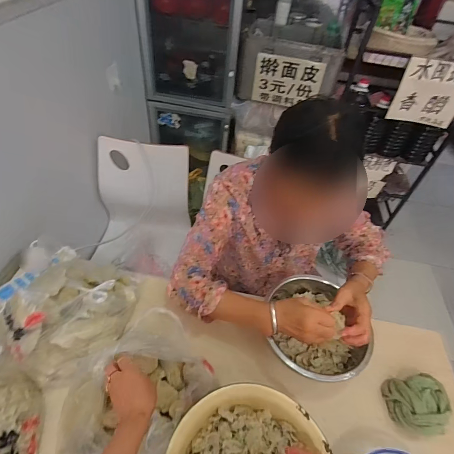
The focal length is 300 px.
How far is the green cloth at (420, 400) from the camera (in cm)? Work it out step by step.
Opposite edges: (385, 404), (450, 404)
Physical size ≈ 13.6 cm
Size in pixels = 450 - 385 = 65 px
Depth = focal length * physical size / size in pixels = 300 * 13.6 / 65 = 62.8 cm
